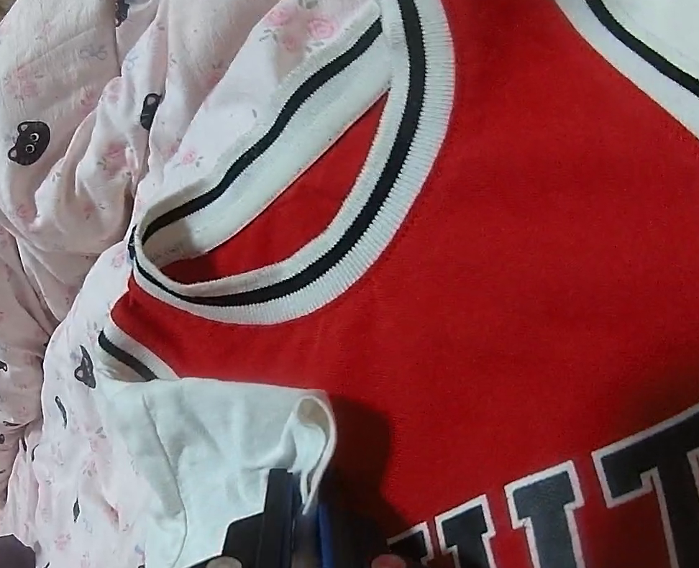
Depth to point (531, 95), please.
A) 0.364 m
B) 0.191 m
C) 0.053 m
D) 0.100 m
D

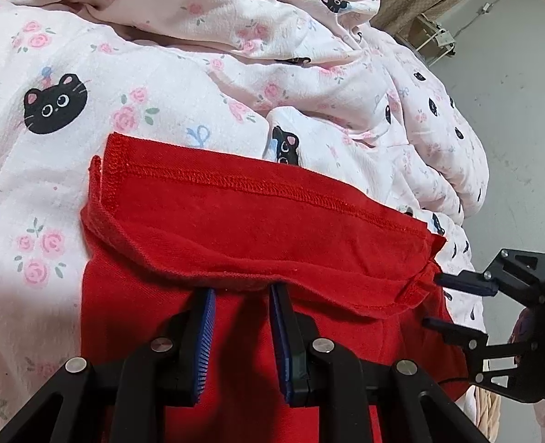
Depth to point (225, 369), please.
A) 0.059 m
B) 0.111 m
B

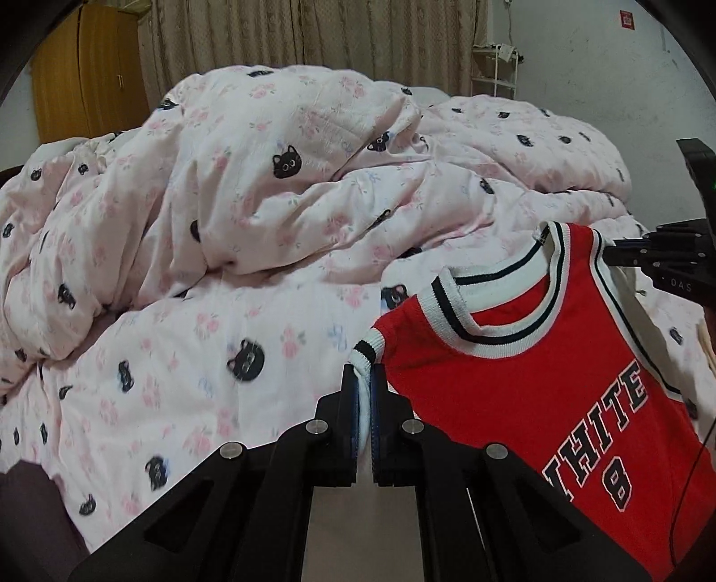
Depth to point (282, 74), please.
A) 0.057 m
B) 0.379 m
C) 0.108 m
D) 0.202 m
D

